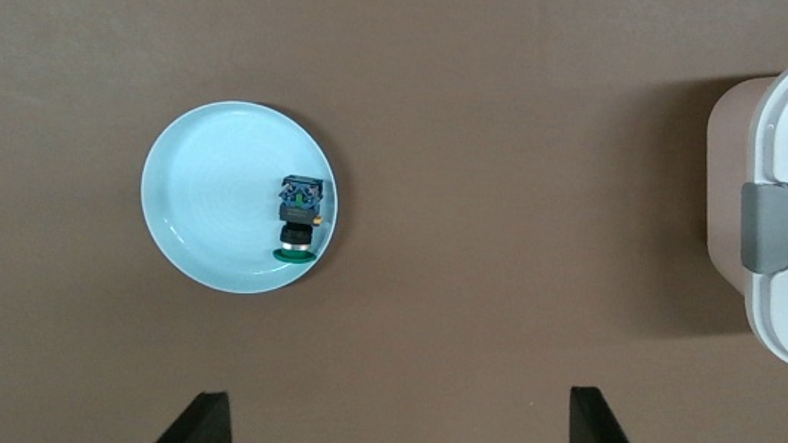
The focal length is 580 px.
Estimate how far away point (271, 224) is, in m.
0.555
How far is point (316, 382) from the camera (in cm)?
58.8
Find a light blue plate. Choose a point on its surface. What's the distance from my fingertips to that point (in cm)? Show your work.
Where the fingertips would meet: at (404, 399), depth: about 16.4 cm
Light blue plate: at (216, 168), depth: about 54.6 cm
Forward = object depth - fingertip depth = 54.6 - 16.4 = 38.2 cm
Right of the fingertips: about -20.3 cm
Down from the fingertips: about -7.6 cm
Total distance = sqrt(forward^2 + right^2 + down^2) = sqrt(38.2^2 + (-20.3)^2 + (-7.6)^2) = 43.9 cm
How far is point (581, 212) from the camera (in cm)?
55.4
